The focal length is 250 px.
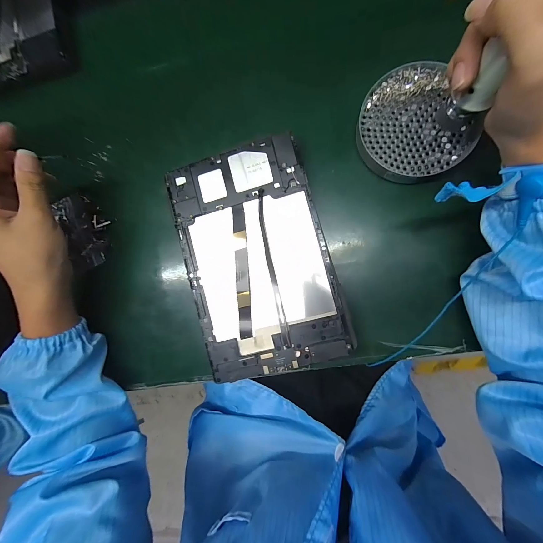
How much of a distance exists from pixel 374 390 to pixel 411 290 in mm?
195

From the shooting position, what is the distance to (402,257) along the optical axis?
27.7cm

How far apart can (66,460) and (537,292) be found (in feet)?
1.475

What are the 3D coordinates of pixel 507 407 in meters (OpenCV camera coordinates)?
(0.202, 0.117, 0.211)

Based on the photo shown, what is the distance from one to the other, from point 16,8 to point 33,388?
0.493 meters

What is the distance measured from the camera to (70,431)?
0.864 ft

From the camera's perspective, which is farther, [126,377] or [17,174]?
[126,377]

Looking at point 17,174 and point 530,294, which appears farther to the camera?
point 17,174

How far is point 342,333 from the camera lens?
25.0cm

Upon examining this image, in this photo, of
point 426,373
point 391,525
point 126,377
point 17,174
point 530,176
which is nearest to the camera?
point 530,176

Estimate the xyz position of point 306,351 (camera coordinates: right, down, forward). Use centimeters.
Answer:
(3.6, 8.3, 25.3)

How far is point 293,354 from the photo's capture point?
255 mm

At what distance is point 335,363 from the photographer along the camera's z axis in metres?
0.278

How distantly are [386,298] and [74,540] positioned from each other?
36.3 cm

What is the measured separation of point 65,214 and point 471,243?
467 millimetres

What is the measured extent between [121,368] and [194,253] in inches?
6.83

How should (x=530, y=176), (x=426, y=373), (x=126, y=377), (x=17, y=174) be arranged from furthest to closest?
(x=426, y=373)
(x=126, y=377)
(x=17, y=174)
(x=530, y=176)

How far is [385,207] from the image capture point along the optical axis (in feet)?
0.906

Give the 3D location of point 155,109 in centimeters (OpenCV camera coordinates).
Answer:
(-14.8, -20.5, 31.2)

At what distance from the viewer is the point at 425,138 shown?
0.254m

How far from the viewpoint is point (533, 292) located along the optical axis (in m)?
0.176

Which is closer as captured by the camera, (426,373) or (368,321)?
(368,321)

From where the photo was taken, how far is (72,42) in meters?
0.326
